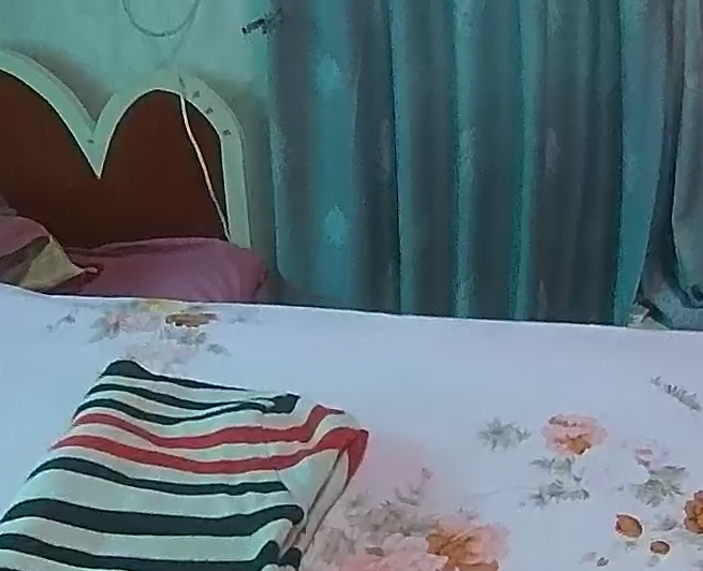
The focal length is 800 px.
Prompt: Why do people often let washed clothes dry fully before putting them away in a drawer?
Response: Damp clothes can start to smell musty or grow mildew when stored.

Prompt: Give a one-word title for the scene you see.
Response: Bedroom

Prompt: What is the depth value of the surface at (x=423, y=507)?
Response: 0.58 metres

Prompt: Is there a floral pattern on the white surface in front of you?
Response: Yes, there is.

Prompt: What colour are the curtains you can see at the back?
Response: Teal and grey

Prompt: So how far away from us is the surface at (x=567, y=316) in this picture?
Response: 1.90 metres

